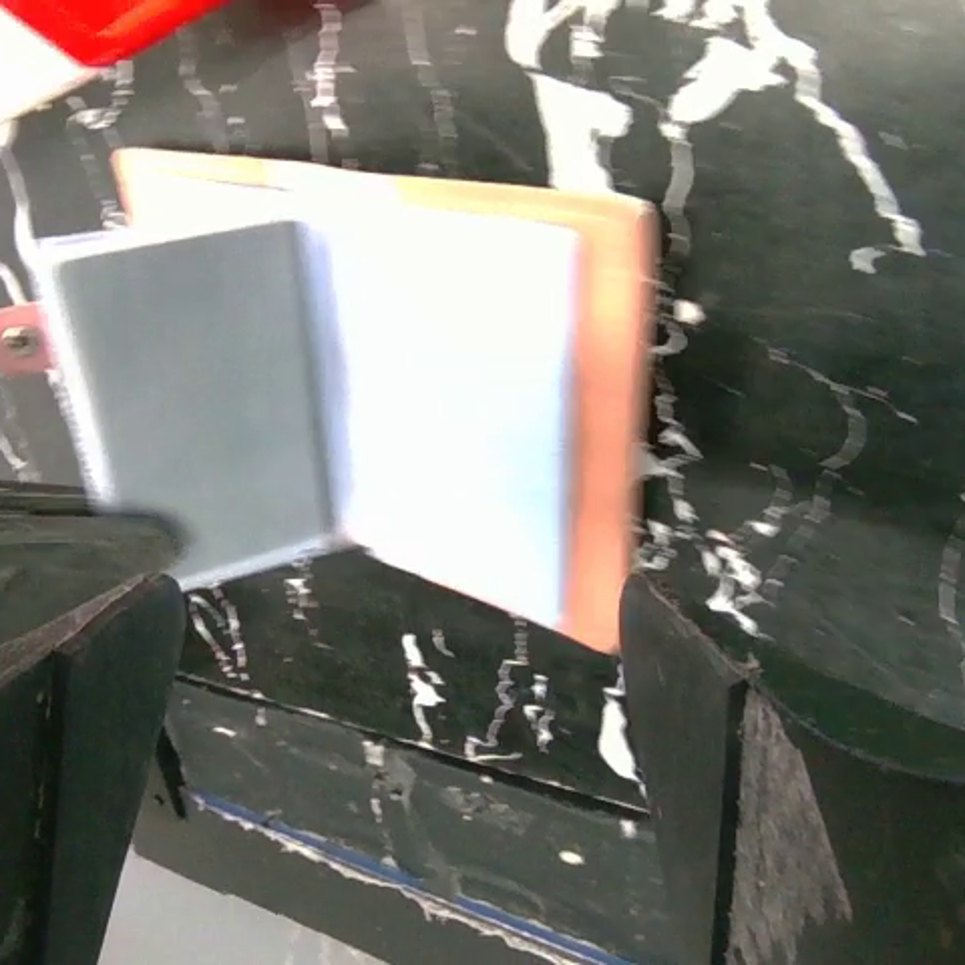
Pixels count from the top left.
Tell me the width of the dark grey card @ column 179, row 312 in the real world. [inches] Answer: 2.3 in
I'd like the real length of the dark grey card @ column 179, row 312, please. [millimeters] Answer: 84 mm
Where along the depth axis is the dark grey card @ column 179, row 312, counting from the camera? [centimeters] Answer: 19.3 cm
